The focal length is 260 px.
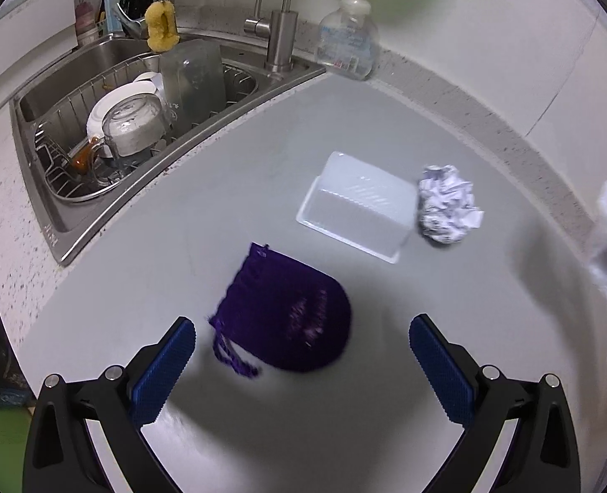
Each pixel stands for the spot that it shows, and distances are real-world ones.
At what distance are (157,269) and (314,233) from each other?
0.357 feet

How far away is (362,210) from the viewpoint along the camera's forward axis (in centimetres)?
15.4

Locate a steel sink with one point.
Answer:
(70, 209)

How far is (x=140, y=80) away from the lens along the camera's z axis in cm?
29.4

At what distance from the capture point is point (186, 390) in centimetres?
11.6

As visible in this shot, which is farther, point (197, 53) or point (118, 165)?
point (118, 165)

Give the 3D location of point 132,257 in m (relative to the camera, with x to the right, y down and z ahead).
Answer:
(-0.115, 0.007, 0.145)

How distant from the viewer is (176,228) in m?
0.161

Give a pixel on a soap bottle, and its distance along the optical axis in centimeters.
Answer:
(351, 34), 25.6 centimeters

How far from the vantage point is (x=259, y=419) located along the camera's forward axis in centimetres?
11.7

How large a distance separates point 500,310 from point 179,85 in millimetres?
404

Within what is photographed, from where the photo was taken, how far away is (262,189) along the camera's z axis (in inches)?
7.42

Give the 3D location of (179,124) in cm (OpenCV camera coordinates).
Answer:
(-14.9, -14.7, 25.9)

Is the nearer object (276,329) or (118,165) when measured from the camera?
(276,329)

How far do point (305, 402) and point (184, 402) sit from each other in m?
0.068

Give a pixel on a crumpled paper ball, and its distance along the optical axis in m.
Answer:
(446, 203), 0.164 m

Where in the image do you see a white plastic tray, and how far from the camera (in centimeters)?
(359, 206), 15.2 centimeters

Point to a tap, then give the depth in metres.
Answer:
(282, 30), 0.243 metres

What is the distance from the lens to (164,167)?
0.184m

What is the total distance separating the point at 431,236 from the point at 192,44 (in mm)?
331

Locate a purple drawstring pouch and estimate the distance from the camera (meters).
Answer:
(288, 318), 0.138 meters

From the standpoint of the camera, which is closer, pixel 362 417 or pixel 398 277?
pixel 362 417

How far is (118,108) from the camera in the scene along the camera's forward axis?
20.2cm
